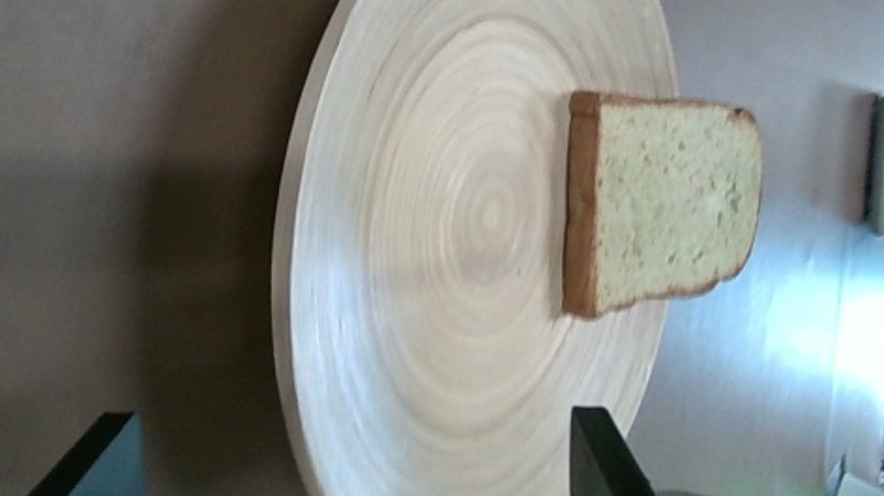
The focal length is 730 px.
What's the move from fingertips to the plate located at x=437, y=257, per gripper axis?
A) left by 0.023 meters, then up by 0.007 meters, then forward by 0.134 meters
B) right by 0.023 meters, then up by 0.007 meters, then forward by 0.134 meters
B
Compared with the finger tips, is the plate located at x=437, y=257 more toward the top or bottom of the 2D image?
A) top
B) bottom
A
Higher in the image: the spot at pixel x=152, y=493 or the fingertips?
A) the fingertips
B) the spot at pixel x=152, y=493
A
